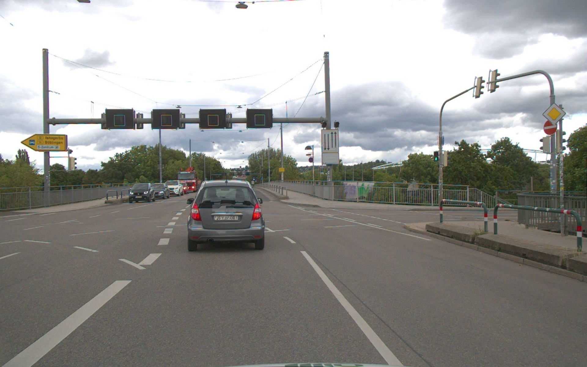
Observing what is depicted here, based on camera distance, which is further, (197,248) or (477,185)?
(477,185)

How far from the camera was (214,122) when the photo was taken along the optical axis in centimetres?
3437

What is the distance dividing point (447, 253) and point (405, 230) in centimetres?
555

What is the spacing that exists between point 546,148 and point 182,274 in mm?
16260

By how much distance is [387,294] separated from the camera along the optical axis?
6787 millimetres

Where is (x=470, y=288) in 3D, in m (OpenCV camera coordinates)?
(2.51, 1.50, 7.19)

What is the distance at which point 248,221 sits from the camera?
10.6 m

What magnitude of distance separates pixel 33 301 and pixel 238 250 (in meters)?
5.09

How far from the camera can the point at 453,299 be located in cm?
654

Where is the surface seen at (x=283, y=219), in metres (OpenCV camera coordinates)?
(-0.64, 1.55, 20.82)

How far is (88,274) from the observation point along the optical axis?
27.7 ft

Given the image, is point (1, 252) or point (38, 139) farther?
point (38, 139)

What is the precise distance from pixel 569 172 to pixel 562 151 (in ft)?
73.8

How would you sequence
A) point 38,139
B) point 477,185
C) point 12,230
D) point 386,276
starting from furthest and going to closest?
point 477,185
point 38,139
point 12,230
point 386,276

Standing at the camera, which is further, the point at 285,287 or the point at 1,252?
the point at 1,252

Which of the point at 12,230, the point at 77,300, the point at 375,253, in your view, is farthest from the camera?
the point at 12,230

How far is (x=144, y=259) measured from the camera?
10170mm

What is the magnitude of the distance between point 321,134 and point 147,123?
39.8ft

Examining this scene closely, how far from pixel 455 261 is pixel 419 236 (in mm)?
4451

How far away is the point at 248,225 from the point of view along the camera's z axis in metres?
10.6

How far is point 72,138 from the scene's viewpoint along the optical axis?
33440 mm

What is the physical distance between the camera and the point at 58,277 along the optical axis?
8152 millimetres

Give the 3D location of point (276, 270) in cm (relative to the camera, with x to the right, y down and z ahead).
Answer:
(-38, 150, 863)
